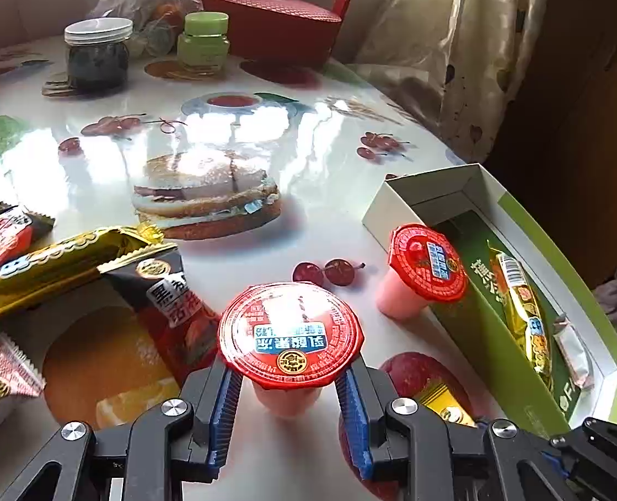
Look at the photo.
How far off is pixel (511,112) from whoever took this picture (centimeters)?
79.7
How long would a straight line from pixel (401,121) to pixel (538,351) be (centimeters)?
30.2
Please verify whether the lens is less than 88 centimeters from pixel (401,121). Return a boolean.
true
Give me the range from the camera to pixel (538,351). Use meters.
0.172
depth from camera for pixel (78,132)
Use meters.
0.204
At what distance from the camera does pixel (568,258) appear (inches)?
31.1
